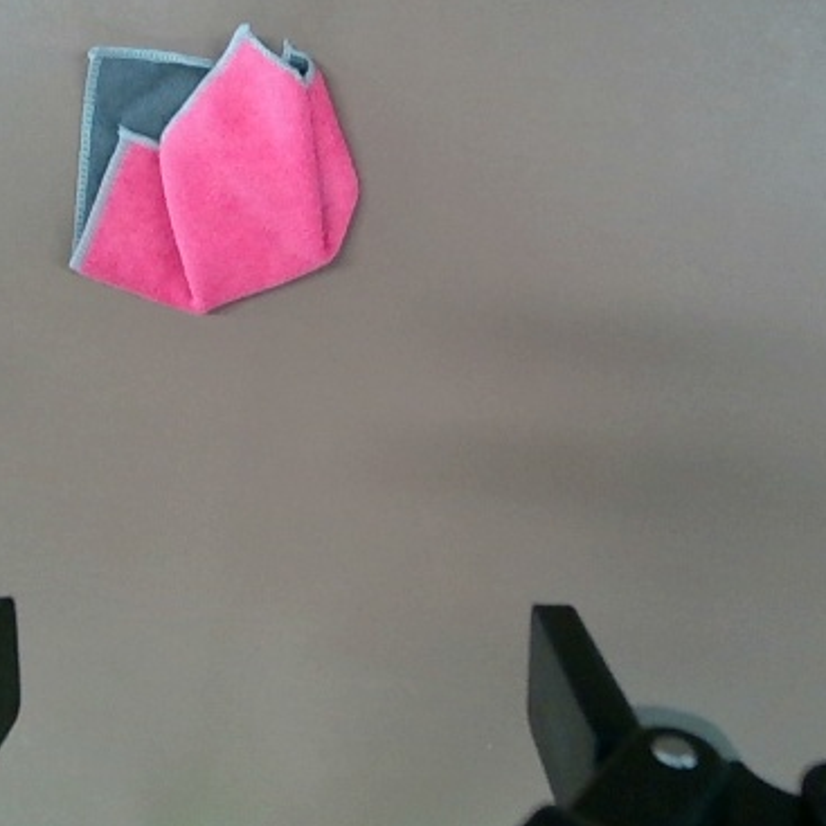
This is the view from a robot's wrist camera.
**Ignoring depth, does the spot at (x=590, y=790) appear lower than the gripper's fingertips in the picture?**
Yes.

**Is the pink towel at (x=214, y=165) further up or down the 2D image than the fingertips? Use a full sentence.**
The pink towel at (x=214, y=165) is further up in the 2D image.

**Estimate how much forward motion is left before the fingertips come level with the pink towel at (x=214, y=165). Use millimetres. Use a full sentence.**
Along where the gripper points, the separation between its tips and the pink towel at (x=214, y=165) is 353 mm.

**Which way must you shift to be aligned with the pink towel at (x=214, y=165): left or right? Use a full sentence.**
To grasp the pink towel at (x=214, y=165), the jaws have to slide left.

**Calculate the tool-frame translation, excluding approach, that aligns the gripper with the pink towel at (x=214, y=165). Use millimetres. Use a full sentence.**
In the gripper frame, pointing the fingers straight at the pink towel at (x=214, y=165) calls for a shift of 57 mm to the left and 100 mm up.

